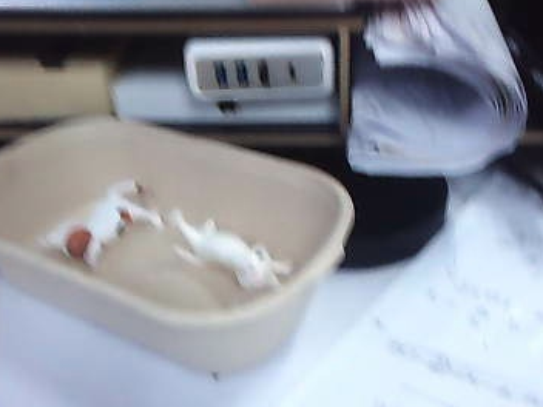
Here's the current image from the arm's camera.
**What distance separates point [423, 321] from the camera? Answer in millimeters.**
319

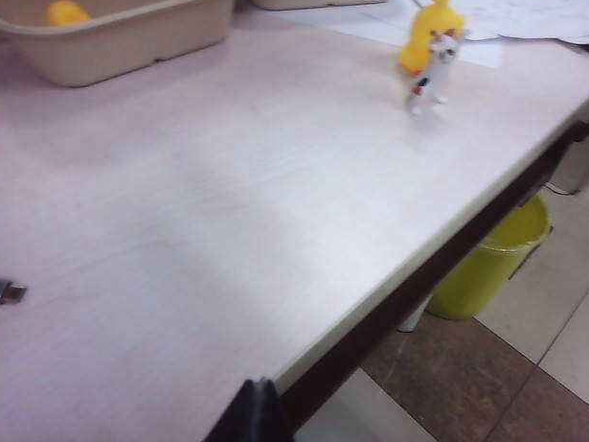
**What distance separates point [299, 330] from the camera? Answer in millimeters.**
192

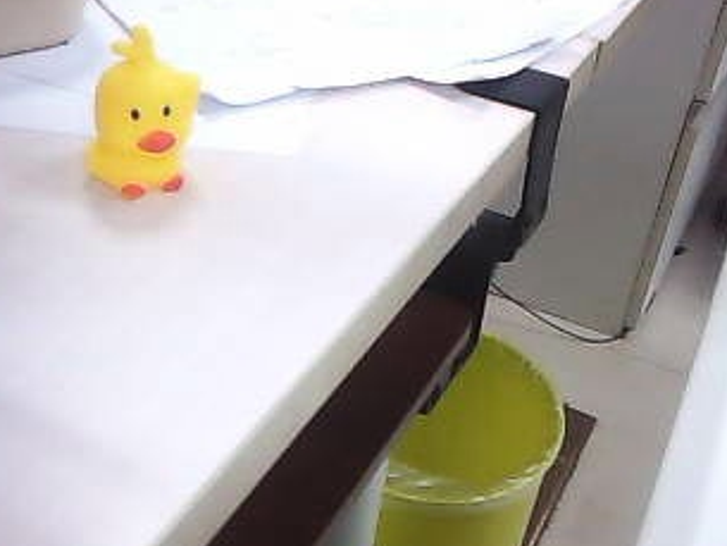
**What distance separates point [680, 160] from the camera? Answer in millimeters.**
1459

